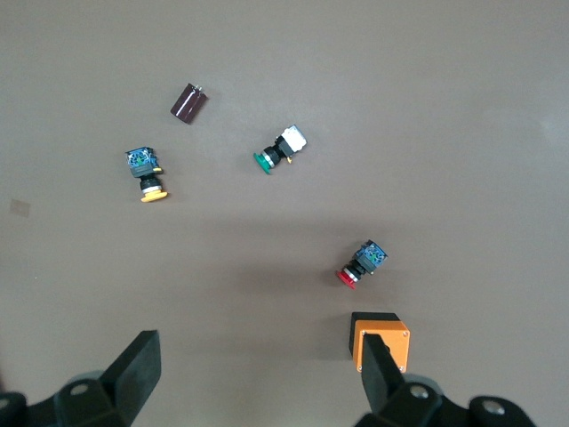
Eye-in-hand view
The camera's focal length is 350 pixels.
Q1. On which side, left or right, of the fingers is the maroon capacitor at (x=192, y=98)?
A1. Pretty sure it's left.

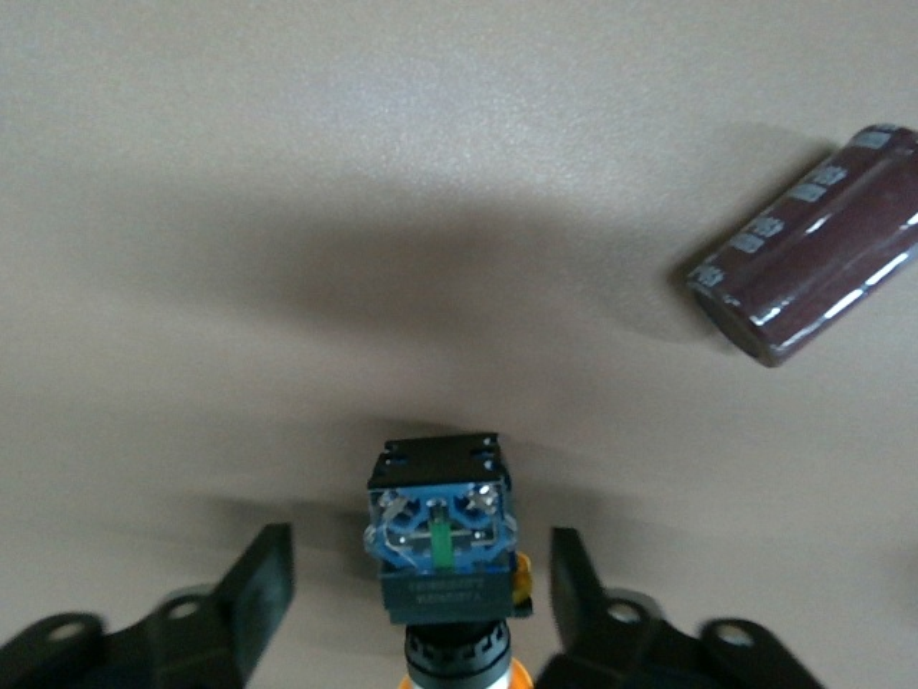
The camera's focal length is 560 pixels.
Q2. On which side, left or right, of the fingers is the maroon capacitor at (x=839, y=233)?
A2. Pretty sure it's right.

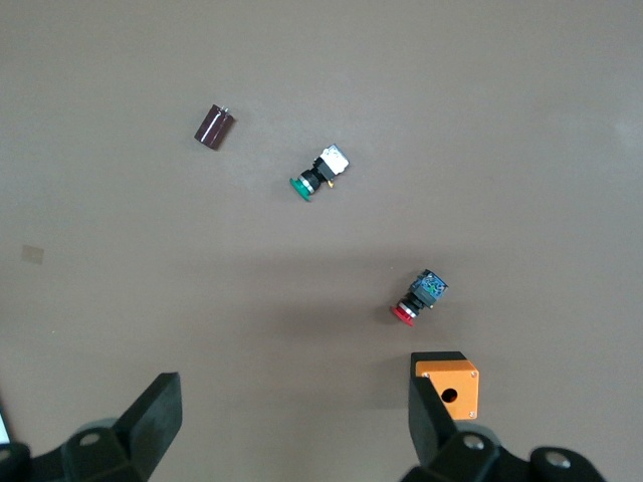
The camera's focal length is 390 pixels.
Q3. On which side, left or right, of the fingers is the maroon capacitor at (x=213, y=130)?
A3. Pretty sure it's left.

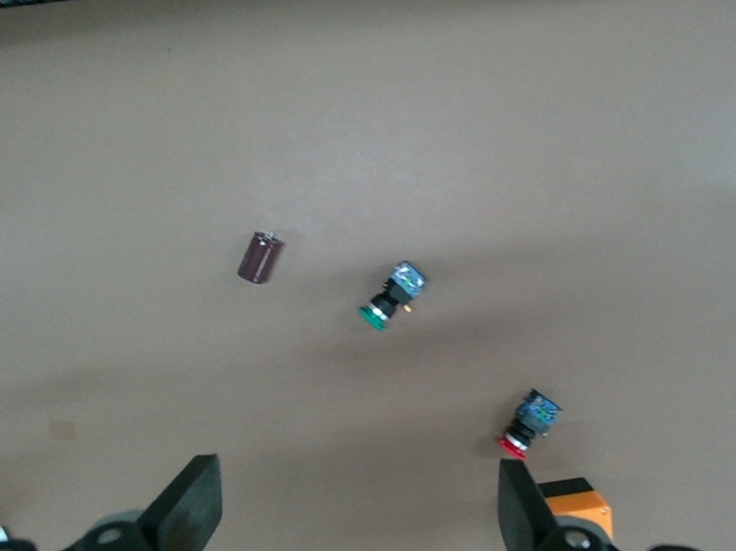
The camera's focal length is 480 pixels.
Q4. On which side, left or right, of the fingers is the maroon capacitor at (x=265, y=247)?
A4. Pretty sure it's left.

